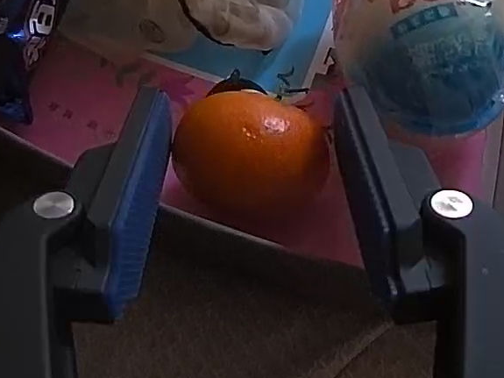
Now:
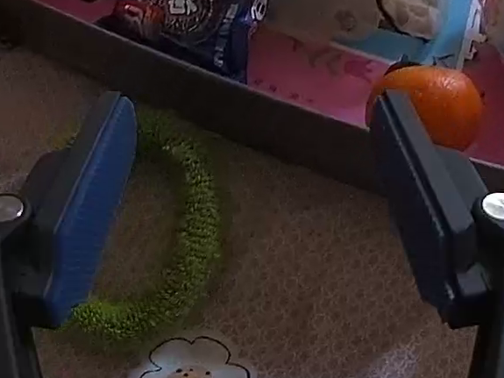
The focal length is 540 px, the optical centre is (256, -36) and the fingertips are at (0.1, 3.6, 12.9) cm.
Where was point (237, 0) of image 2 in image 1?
[9, 12]
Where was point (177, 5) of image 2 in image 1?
out of view
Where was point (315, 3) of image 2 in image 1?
[123, 9]
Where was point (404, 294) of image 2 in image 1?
out of view
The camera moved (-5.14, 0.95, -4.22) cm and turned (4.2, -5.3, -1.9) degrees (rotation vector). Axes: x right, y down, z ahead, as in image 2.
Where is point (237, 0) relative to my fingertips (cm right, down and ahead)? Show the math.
In image 1: (9, 12)
Lens distortion: too large to triangulate
Depth ≈ 18.9 cm
Right of the camera = (x - centre x) · depth / focal length = (237 - 256) · 18.9 / 540 = -0.7 cm
Down from the camera = (y - centre y) · depth / focal length = (0 - (-36)) · 18.9 / 540 = 1.3 cm
Offset = (right, down, depth) - fingertips = (-0.7, 1.3, 18.9) - (0.1, 3.6, 12.9) = (-0.8, -2.3, 6.0) cm
Between the fingers? no
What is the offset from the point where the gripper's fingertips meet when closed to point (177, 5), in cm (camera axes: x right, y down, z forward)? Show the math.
In image 1: out of view, so can't triangulate
Depth ≈ 19.4 cm
Right of the camera = (x - centre x) · depth / focal length = (177 - 256) · 19.4 / 540 = -2.8 cm
Down from the camera = (y - centre y) · depth / focal length = (5 - (-36)) · 19.4 / 540 = 1.5 cm
Offset = (right, down, depth) - fingertips = (-2.8, 1.5, 19.4) - (0.1, 3.6, 12.9) = (-2.9, -2.1, 6.5) cm
Between the fingers? no
